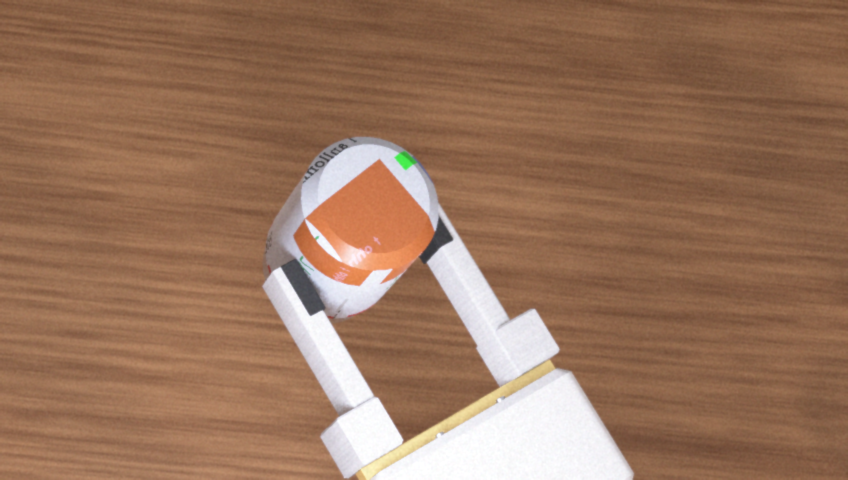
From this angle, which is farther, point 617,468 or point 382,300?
point 382,300

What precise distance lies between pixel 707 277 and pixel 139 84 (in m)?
0.36

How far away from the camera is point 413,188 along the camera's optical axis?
81.8 cm

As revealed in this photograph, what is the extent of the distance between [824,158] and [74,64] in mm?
463

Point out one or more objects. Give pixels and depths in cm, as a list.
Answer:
- jar (355,223): 80.4 cm

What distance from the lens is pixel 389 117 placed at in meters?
1.13

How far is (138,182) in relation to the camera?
3.561ft

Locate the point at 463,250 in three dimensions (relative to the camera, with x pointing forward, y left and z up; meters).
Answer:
(0.857, -0.018, -0.005)

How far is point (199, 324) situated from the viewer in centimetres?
105.6

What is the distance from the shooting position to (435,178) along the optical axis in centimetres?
111.4

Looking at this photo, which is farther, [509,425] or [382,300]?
[382,300]

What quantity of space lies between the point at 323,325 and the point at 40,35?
0.38 m

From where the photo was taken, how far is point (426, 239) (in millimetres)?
816

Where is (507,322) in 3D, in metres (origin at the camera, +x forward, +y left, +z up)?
(0.848, -0.038, -0.038)

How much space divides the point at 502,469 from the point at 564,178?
34.0 cm

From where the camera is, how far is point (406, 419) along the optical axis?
41.34 inches

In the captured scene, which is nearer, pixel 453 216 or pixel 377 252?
pixel 377 252

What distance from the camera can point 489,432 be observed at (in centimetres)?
82.4
